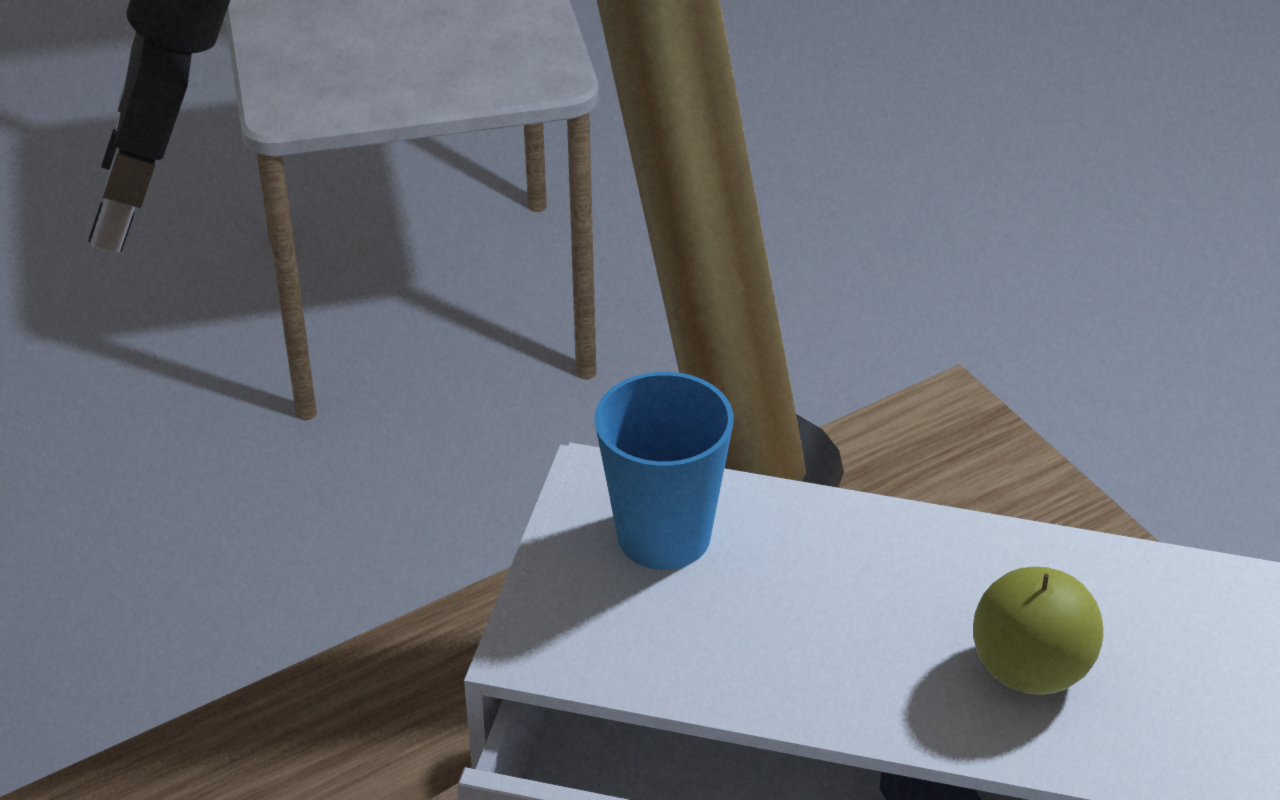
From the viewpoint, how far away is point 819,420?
10.260 feet

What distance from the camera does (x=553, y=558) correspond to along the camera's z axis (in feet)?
4.27

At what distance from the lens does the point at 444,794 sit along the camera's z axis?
1.70m

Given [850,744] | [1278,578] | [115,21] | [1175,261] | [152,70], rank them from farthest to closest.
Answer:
1. [115,21]
2. [1175,261]
3. [152,70]
4. [1278,578]
5. [850,744]

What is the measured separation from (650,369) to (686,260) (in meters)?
1.60

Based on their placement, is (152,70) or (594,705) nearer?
(594,705)

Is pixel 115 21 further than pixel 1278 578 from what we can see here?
Yes

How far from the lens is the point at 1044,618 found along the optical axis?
1.19 meters

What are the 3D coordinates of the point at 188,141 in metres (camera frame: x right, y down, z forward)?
(-0.690, -0.395, 3.607)

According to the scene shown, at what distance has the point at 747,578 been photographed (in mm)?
1290

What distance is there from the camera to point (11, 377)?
3.20 metres

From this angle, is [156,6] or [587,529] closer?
[587,529]

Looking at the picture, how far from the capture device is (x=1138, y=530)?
1.97m

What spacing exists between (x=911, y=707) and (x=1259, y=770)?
6.95 inches

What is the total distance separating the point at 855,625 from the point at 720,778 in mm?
118

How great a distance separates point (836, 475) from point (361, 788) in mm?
430

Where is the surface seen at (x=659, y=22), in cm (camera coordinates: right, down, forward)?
(1.2, -23.8, 148.7)

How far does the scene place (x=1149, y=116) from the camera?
143.12 inches

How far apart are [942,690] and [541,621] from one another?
216mm

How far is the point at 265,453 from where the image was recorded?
308.8cm

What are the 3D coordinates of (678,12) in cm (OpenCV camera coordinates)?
(2.4, -24.4, 148.6)

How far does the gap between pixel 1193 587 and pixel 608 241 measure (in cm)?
218.6

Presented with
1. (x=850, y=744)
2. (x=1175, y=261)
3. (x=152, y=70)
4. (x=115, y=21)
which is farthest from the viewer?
(x=115, y=21)
